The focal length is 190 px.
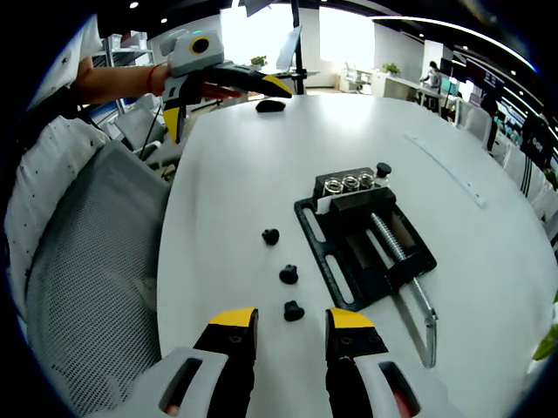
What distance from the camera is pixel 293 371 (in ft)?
0.404

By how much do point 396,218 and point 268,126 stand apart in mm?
377

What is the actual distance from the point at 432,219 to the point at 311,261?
201mm

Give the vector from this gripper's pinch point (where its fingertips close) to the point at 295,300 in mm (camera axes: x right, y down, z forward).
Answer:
(3, 12, 41)

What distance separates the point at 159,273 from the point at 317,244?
20.0cm

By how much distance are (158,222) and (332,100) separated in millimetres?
695

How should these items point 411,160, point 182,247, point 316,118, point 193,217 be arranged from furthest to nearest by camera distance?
point 316,118 > point 411,160 > point 193,217 > point 182,247

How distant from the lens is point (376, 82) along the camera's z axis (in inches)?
105.40

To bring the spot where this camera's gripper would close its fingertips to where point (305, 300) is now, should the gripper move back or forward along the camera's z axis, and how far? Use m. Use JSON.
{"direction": "forward", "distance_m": 0.041}

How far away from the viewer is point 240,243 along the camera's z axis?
0.691ft

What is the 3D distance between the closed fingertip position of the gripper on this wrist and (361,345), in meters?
0.068

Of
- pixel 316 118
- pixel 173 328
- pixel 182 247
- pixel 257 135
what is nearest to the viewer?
pixel 173 328

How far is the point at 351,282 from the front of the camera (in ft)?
0.551

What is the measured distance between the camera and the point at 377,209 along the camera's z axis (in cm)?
18.7

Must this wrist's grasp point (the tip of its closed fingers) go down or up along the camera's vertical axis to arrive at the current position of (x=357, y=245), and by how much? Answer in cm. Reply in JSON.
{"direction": "up", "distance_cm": 4.0}

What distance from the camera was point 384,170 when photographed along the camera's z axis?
182 mm

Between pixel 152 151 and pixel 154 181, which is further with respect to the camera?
pixel 152 151

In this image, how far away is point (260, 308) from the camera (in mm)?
162

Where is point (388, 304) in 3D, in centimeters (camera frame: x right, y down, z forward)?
(10.2, 8.2, 15.4)

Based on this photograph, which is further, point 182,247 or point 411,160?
point 411,160

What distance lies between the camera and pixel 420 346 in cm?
11.8

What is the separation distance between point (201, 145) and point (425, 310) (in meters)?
0.505

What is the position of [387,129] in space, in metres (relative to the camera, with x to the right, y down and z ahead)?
(0.278, -0.262, 0.414)

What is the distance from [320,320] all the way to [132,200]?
1.035 feet

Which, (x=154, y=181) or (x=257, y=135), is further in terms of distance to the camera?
(x=257, y=135)

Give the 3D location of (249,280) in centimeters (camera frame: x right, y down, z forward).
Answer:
(-3.9, 5.9, 18.1)

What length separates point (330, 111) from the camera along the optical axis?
0.494m
